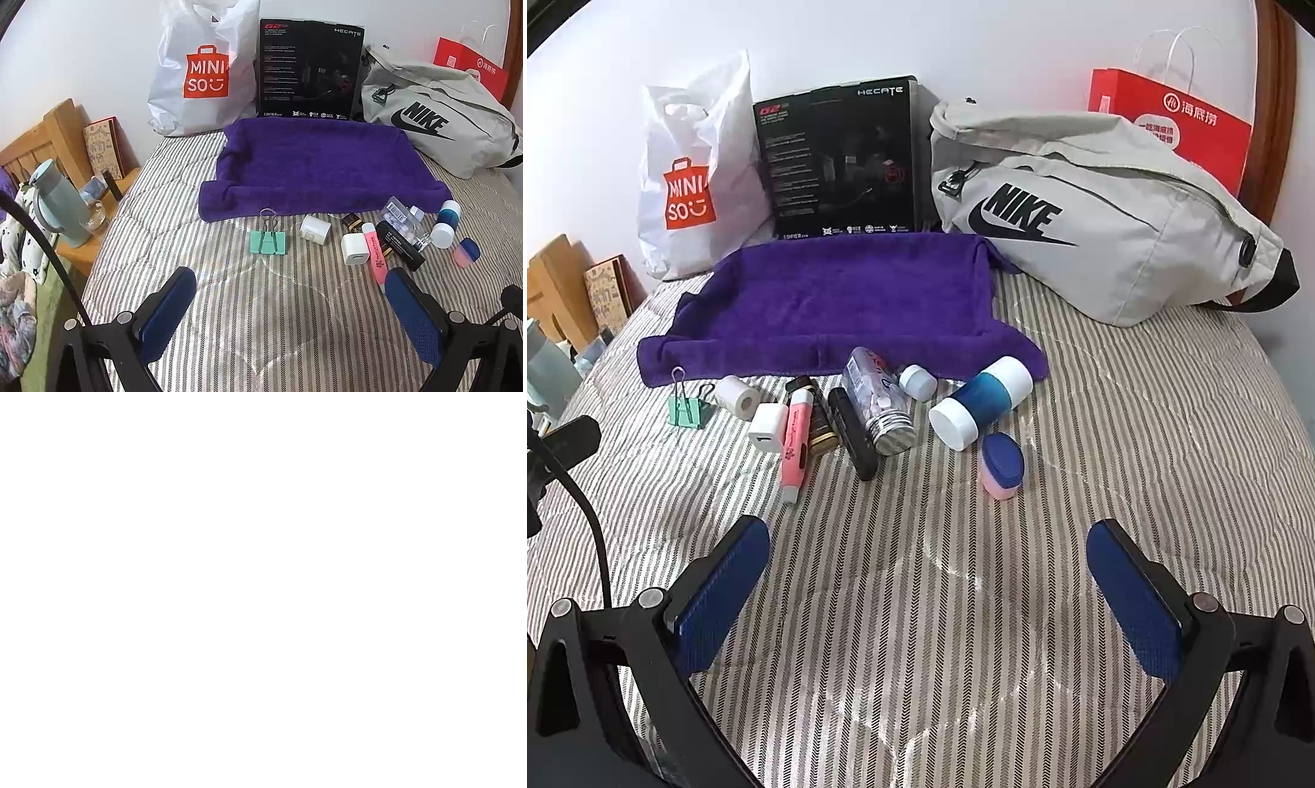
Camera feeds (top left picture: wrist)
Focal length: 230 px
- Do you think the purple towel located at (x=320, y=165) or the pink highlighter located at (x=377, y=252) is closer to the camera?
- The pink highlighter
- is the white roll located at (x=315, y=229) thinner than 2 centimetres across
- No
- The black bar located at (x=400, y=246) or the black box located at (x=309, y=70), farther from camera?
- The black box
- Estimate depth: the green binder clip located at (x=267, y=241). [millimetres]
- Approximately 254 millimetres
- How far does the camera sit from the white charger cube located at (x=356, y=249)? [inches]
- Approximately 9.3 inches
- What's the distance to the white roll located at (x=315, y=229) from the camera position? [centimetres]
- Approximately 25.3 centimetres
